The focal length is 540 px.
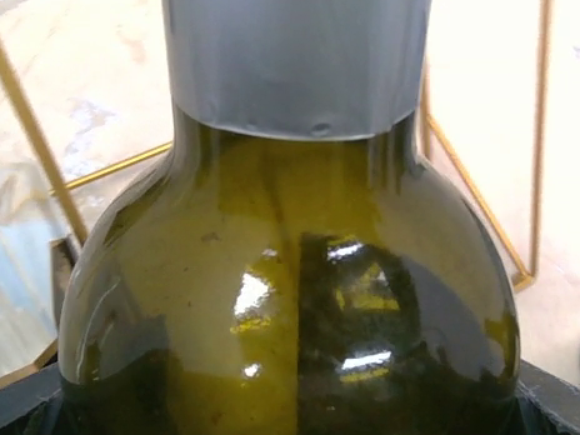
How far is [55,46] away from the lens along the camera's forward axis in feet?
1.24

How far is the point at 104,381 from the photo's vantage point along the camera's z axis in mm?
77

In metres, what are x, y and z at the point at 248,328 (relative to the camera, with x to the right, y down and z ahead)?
(-0.005, 0.014, 0.068)

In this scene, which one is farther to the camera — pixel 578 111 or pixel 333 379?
pixel 578 111

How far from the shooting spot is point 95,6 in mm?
394

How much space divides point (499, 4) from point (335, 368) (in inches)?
19.47

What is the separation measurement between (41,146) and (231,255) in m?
0.32

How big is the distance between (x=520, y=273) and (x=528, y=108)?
0.484ft

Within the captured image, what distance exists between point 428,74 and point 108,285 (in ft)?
1.31

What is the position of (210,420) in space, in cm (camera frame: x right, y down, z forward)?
(-1.0, 2.6, 6.9)

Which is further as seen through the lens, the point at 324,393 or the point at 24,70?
the point at 24,70

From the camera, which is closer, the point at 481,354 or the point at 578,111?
the point at 481,354

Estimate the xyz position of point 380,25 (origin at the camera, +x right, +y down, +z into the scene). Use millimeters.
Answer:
(11, -23, 64)

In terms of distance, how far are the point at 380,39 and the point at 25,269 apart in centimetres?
15.7

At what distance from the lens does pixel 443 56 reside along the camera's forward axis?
0.44 meters

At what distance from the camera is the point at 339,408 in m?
0.07

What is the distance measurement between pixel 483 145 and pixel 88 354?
1.290ft

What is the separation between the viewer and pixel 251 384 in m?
0.07

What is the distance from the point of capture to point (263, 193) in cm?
7.1

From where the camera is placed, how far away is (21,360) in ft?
0.57

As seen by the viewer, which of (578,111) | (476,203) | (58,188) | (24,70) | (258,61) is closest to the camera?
(258,61)

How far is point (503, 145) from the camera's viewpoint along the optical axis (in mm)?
423

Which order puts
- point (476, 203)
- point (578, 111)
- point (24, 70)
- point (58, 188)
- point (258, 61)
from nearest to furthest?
point (258, 61) < point (58, 188) < point (24, 70) < point (476, 203) < point (578, 111)
